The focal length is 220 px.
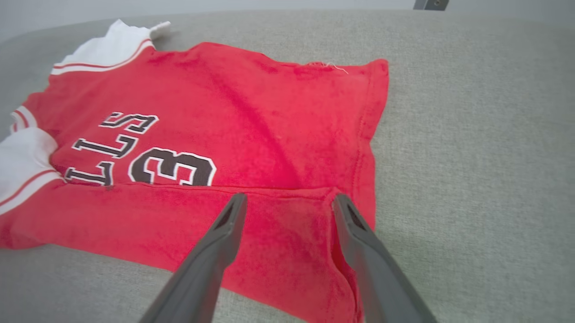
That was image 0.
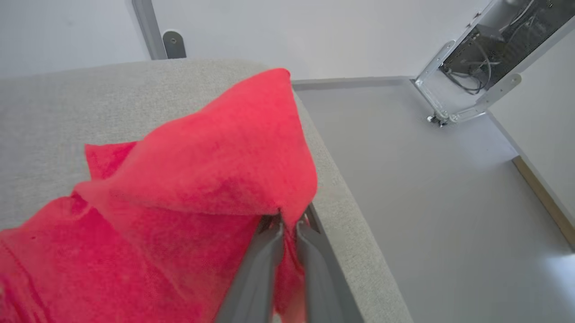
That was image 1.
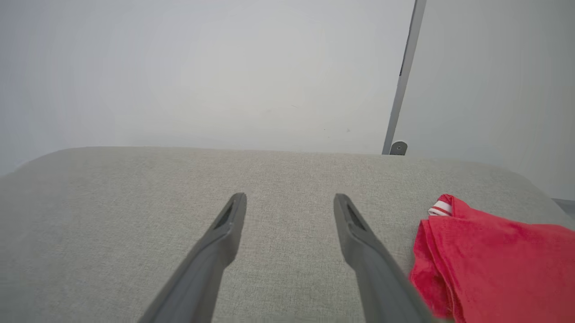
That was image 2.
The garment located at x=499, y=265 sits 8 inches from the camera.
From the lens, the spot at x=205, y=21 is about 20 inches away.
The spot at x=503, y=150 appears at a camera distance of 25 inches.
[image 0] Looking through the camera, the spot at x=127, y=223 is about 7 inches away.
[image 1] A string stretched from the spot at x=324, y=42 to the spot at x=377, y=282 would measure 27 inches.
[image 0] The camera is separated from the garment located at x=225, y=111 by 9 inches.
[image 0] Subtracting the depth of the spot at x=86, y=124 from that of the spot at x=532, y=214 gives -3 inches.
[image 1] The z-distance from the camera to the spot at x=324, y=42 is 27 inches.
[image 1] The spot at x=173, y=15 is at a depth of 19 inches.
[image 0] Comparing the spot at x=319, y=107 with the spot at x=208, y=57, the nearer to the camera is the spot at x=319, y=107.
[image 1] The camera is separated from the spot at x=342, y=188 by 11 inches.
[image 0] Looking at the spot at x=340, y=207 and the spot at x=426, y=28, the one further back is the spot at x=426, y=28.
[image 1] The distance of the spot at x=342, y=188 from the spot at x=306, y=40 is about 22 inches.
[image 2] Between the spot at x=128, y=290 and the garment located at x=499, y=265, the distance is 14 inches.
